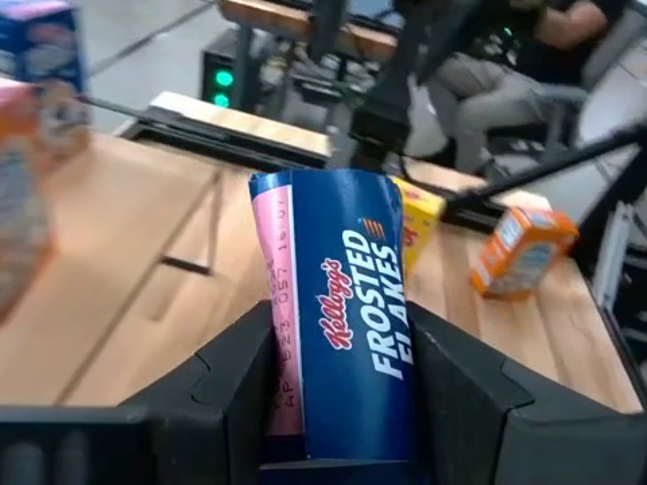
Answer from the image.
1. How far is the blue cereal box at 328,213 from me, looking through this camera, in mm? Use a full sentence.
Looking through the camera, the blue cereal box at 328,213 is about 100 millimetres away.
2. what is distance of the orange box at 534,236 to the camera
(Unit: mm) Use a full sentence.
In this image, the depth of the orange box at 534,236 is roughly 515 millimetres.
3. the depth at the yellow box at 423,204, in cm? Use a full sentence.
From the lens, the yellow box at 423,204 is about 49.4 centimetres away.
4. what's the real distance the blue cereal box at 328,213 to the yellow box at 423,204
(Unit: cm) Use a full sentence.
Between the blue cereal box at 328,213 and the yellow box at 423,204, the distance is 41.8 centimetres.
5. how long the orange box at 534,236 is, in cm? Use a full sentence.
The physical length of the orange box at 534,236 comes to roughly 13.5 centimetres.
